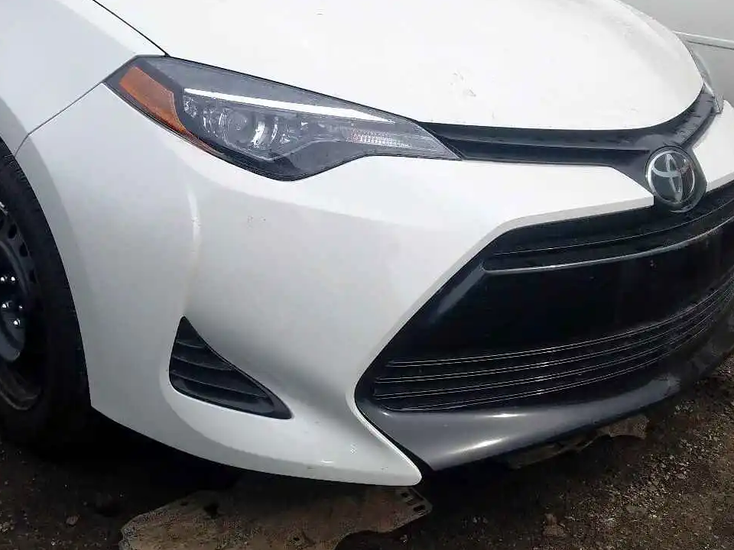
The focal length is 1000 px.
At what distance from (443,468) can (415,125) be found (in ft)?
1.95

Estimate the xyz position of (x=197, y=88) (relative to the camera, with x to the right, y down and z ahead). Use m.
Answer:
(-0.29, -0.32, 1.69)

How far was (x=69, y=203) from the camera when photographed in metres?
1.75

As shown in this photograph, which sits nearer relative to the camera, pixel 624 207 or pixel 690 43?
pixel 624 207

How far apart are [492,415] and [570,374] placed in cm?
18

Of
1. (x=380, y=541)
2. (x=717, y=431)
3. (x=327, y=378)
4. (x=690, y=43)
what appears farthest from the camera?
(x=690, y=43)

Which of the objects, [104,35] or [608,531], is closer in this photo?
[104,35]

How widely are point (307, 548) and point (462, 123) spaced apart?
2.85ft

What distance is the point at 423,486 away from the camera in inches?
86.3

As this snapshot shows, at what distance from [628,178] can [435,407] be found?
1.76 feet

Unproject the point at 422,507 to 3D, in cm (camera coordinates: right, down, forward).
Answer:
(11, 48, 210)

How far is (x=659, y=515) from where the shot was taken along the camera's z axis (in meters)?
2.15

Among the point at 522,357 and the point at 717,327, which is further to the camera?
the point at 717,327

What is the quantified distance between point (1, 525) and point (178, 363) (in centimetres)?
58

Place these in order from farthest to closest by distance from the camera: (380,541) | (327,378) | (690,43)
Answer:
(690,43), (380,541), (327,378)

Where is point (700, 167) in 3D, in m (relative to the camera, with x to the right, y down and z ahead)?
(0.64, -0.21, 1.98)

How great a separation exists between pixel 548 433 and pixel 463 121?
0.58 meters

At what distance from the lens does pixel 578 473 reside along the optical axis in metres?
2.27

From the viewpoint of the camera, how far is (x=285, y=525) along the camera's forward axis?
2000 mm

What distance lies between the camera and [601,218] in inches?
69.0

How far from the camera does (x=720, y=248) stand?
2.03 metres

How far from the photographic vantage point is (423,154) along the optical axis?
1.68 m

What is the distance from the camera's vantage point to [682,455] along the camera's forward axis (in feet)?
7.76
